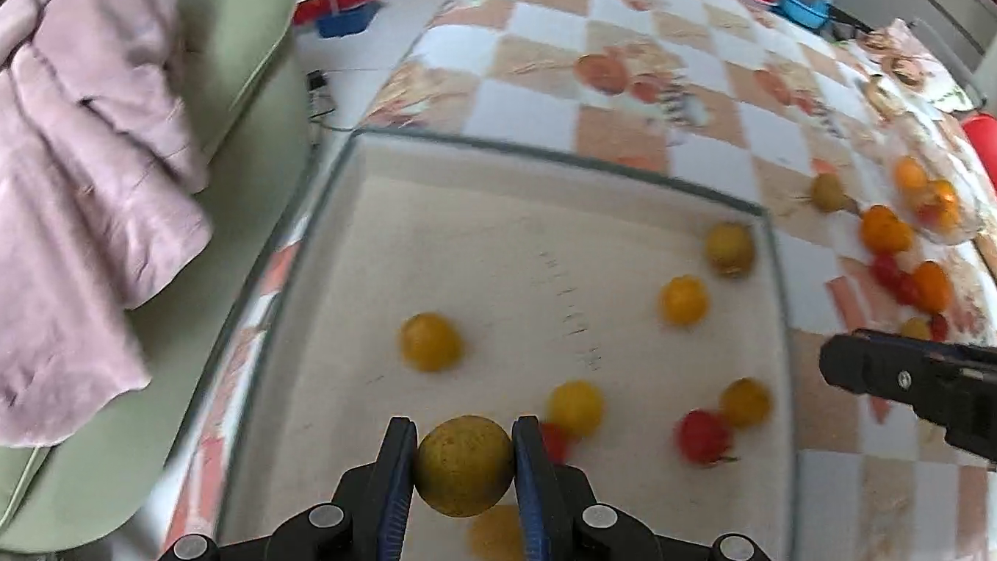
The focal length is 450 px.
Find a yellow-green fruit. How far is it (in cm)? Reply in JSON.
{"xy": [461, 470], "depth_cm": 10.8}
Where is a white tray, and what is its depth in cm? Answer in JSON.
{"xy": [547, 257], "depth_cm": 20.7}
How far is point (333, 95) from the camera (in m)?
1.125
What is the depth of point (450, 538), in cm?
15.4
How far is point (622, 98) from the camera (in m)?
0.274
